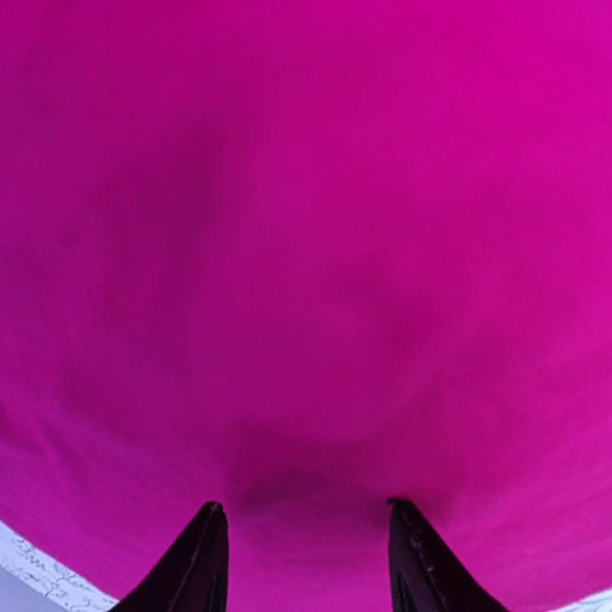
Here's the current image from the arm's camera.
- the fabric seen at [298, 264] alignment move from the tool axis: left: 0.2cm; up: 6.3cm
